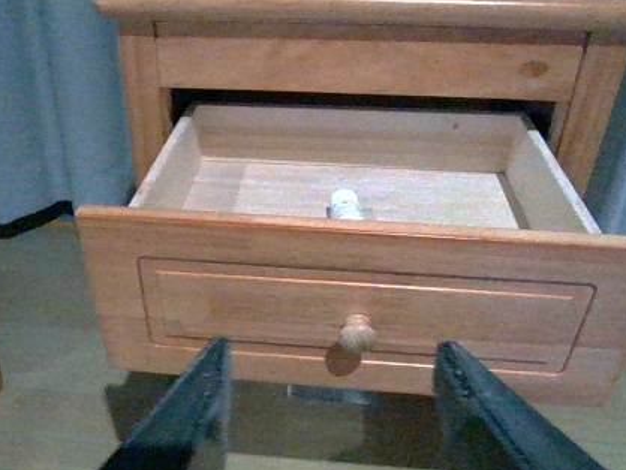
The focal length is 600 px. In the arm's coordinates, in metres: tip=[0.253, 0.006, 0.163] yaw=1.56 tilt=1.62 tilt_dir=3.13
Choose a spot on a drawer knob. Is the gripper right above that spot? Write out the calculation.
Drawer knob: at (354, 334)
Where the gripper would land: below the image
Offset right in the image ≈ 0.044 m
Offset up in the image ≈ 0.219 m
Image right, in the arm's axes = (cos(yaw), sin(yaw)) = (cos(1.56), sin(1.56)) = (0.011, 1.000)
Image up, in the arm's axes = (-sin(yaw), cos(yaw)) = (-1.000, 0.011)
Move = offset right × image right + offset up × image up = 0.044 × (0.011, 1.000) + 0.219 × (-1.000, 0.011) = (-0.219, 0.046) m
Target = tip + move = (0.253, 0.006) + (-0.219, 0.046) = (0.034, 0.052) m
Length of the move = √((-0.219)² + 0.046²) = 0.224 m
Lined up (within 0.02 m)? 0.224 ≥ 0.02, so no
